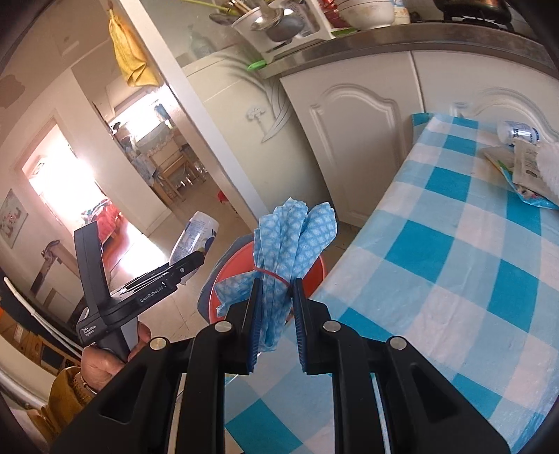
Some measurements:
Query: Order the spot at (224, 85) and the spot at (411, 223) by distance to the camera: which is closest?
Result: spot at (411, 223)
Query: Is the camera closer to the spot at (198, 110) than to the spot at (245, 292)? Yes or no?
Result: no
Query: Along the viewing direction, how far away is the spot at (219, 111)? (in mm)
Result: 556
